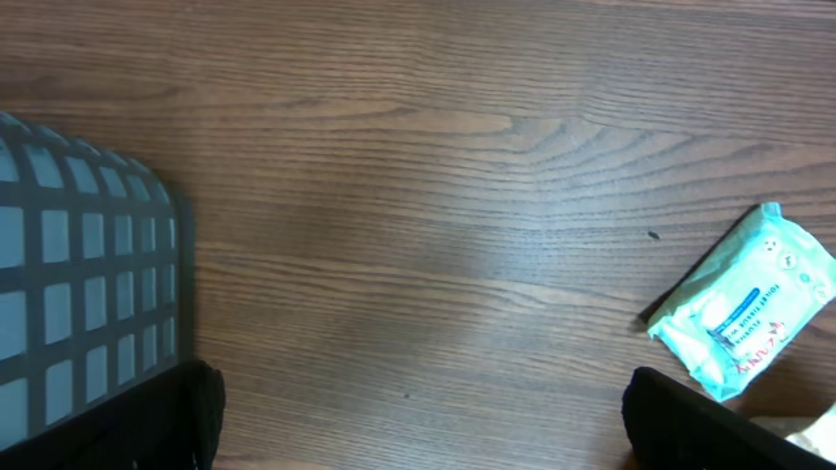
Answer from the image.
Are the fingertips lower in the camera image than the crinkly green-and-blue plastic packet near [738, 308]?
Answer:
Yep.
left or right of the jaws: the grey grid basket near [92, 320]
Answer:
Left.
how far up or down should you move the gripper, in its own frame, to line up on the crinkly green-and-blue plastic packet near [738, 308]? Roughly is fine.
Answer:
Down by 9 cm.
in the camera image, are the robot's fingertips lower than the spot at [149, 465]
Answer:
Nope.
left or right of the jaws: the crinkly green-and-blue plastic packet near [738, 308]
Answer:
Right.
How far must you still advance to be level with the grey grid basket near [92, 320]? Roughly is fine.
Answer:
10 cm.
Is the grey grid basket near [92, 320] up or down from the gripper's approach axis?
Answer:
Down.
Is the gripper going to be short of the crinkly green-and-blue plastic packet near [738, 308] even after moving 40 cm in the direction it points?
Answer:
Nope.
